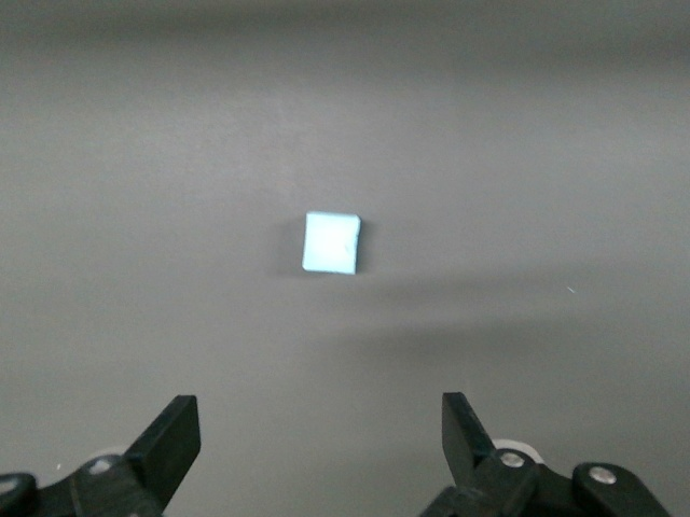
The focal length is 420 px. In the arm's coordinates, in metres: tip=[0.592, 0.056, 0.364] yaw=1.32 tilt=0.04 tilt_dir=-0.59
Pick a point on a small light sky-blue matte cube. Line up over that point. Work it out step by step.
Small light sky-blue matte cube: pixel (331, 236)
Spot straight below the gripper: (344, 276)
Gap right in the picture ≈ -0.012 m
Gap up in the picture ≈ 0.054 m
Picture right, in the arm's axes = (cos(yaw), sin(yaw)) = (cos(1.32), sin(1.32)) = (0.248, 0.969)
Picture up, in the arm's axes = (-sin(yaw), cos(yaw)) = (-0.969, 0.248)
Move = gap right · picture right + gap up · picture up = -0.012 · (0.248, 0.969) + 0.054 · (-0.969, 0.248) = (-0.055, 0.002) m
Target = tip + move = (0.592, 0.056) + (-0.055, 0.002) = (0.537, 0.058) m
Distance to move = √((-0.055)² + 0.002²) = 0.055 m
Lined up already (within 0.02 m)? 0.055 ≥ 0.02, so no
